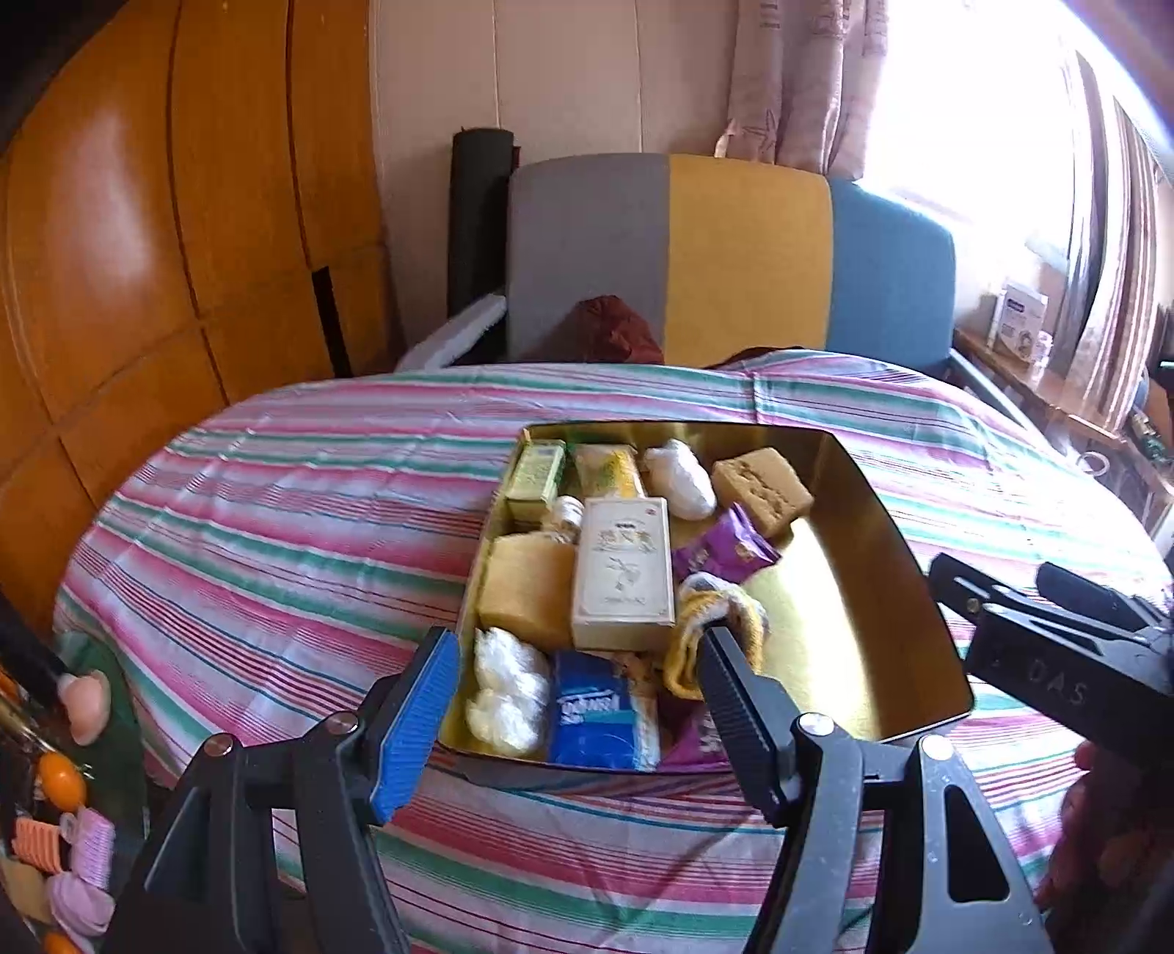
Query: Which way along the image's horizontal axis does the green box @ [538, 478] need to go to meet the yellow knit? Reply with left or right.
Result: right
Query: Given that the yellow sponge @ [525, 588] won't move, must the purple packet go left or right to reach it?
Result: left
Query: In the picture, would the yellow sponge @ [525, 588] be moved right or left to get to the tin @ [903, 580]?
Result: right
